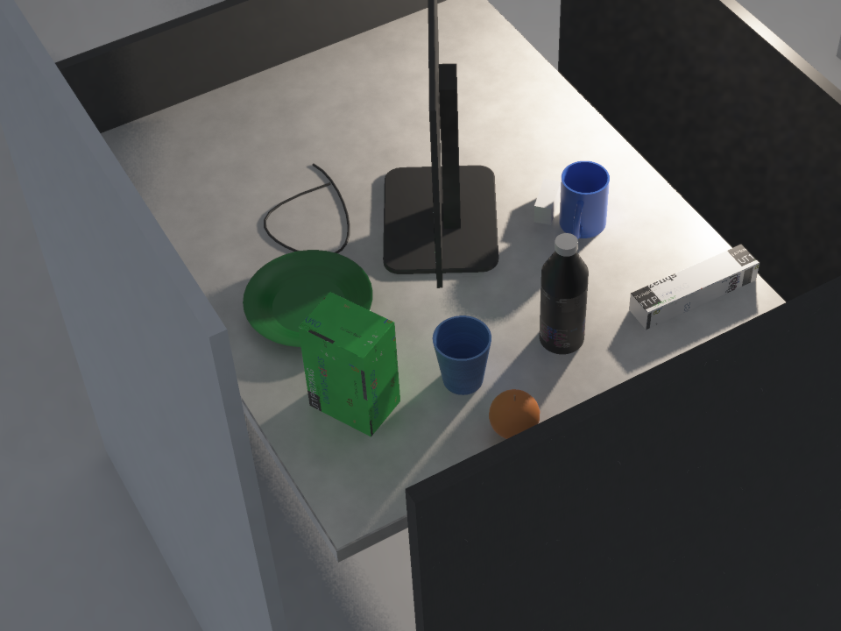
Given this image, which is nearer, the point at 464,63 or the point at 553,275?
the point at 553,275

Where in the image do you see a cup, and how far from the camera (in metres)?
(462,352), 2.128 metres

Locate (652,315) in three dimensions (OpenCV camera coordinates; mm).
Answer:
(323, 1, 2157)

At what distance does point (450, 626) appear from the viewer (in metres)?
1.679

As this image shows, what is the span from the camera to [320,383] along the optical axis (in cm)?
204.9

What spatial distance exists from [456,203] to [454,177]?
0.053 metres

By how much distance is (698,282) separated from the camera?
2.180 meters

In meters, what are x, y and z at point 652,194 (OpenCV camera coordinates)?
(0.352, -0.183, 2.350)

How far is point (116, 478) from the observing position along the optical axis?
300.4 centimetres

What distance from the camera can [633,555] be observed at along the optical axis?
5.890 feet

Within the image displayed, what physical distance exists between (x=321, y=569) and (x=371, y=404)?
90.7cm

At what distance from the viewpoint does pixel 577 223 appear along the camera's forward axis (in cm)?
222.6

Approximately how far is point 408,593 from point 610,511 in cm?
118.0

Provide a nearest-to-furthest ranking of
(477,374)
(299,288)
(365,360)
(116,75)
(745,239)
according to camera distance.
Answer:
1. (365,360)
2. (477,374)
3. (299,288)
4. (116,75)
5. (745,239)

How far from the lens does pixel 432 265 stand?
88.89 inches

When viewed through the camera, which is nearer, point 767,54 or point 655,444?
point 655,444

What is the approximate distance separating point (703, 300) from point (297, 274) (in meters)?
0.586

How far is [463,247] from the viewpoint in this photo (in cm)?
227.9
